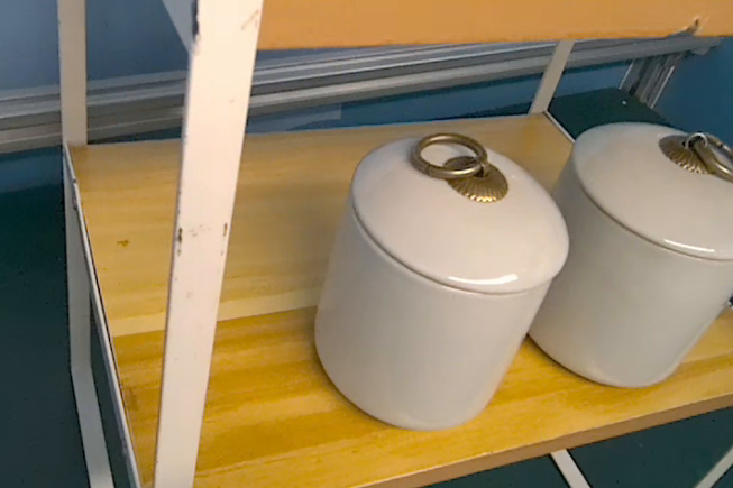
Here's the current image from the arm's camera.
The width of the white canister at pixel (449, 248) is 0.067 m.
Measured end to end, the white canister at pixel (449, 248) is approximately 0.095 m.
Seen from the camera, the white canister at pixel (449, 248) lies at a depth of 0.230 m.
